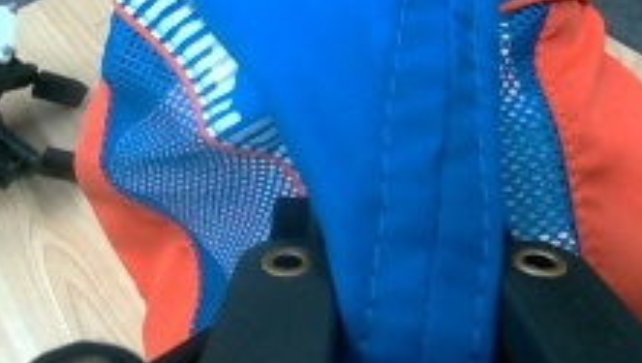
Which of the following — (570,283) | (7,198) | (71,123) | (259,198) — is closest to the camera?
(570,283)

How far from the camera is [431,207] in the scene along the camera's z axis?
0.246 feet

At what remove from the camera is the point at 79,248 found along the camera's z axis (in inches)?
17.60

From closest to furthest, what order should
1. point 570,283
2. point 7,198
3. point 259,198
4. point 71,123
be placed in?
point 570,283
point 259,198
point 7,198
point 71,123

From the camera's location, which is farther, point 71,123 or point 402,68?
point 71,123

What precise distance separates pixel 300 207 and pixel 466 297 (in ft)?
0.094

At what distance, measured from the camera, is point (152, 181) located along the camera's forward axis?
0.126 meters

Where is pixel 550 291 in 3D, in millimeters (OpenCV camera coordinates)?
(25, 12, 71)

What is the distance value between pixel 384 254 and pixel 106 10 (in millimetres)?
598

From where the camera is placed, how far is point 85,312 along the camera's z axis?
0.418 metres

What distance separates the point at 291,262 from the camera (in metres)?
0.080

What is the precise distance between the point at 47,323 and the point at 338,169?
0.391m

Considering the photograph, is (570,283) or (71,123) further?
(71,123)

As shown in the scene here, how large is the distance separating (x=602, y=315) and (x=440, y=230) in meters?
0.019

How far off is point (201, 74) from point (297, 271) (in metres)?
0.049

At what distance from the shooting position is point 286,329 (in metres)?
0.065

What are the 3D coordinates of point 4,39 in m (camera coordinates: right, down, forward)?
(-0.206, -0.093, 0.402)

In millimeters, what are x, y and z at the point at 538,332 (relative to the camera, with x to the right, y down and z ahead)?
(22, 15, 65)

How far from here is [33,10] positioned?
0.607 metres

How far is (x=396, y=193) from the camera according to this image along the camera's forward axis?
0.076 metres

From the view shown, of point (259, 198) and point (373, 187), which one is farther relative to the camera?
point (259, 198)

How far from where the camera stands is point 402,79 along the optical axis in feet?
0.262
